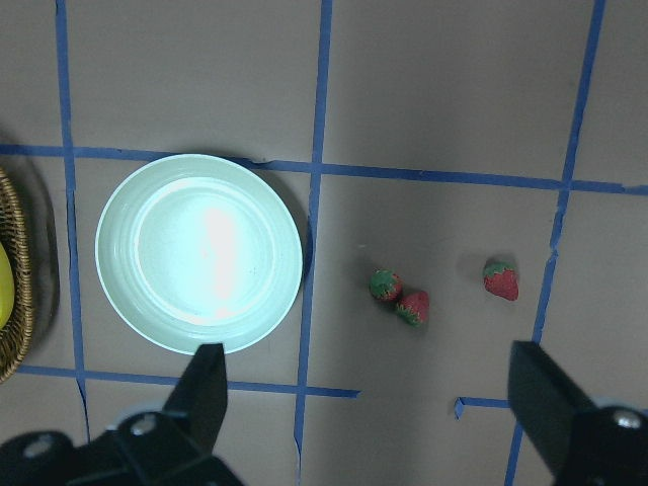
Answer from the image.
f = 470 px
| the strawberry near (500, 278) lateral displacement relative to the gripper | right by 13.9 centimetres |
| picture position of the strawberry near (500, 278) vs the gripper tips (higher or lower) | higher |
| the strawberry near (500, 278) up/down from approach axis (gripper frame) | down by 5.5 centimetres |
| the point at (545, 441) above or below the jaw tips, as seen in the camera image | below |
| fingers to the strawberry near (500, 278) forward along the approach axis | 28.1 centimetres |
